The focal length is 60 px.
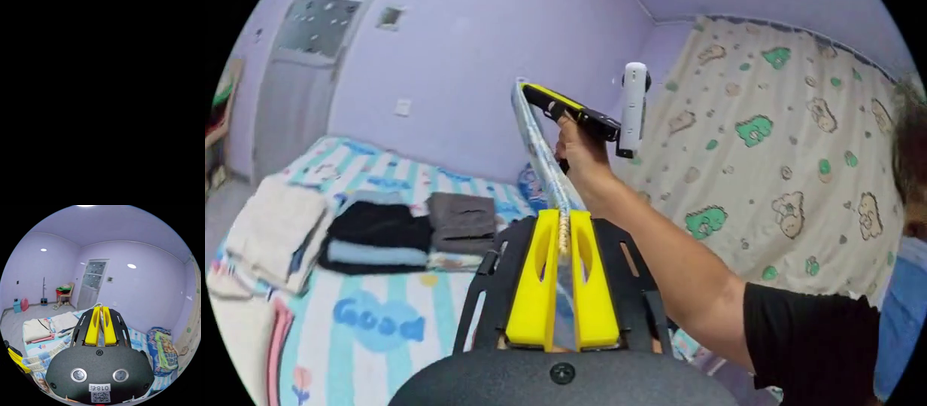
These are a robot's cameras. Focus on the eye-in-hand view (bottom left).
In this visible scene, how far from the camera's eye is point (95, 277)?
1.580 metres

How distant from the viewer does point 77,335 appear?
0.067 metres

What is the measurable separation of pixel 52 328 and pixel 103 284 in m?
1.396

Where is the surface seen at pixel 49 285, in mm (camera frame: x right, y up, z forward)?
(-1762, 760, 1509)

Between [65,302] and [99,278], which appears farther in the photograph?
[65,302]

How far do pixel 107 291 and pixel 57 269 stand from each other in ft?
6.301

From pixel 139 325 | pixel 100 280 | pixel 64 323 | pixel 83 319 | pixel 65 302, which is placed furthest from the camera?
pixel 65 302

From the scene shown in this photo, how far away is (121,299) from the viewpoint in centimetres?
126.2

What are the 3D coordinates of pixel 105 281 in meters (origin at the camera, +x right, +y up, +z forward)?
(0.124, 0.657, 1.425)

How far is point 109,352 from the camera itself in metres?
0.044

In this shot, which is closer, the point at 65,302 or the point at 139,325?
the point at 139,325

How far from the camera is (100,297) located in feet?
4.992

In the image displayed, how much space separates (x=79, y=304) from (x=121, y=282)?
4.954ft

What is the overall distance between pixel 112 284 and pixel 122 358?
1.451 m

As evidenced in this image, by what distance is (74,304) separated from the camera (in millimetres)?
2140

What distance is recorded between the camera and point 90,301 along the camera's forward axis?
1747 millimetres

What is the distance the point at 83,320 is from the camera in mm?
84

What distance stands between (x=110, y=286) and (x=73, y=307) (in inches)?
63.20

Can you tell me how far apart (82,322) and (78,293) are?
2.120 metres

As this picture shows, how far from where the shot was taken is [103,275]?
144.0 centimetres

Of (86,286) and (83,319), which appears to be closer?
(83,319)

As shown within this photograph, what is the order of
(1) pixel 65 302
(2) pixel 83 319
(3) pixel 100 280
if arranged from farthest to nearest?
(1) pixel 65 302 → (3) pixel 100 280 → (2) pixel 83 319

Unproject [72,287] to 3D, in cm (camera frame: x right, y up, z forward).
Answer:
(-103.0, 75.0, 197.2)
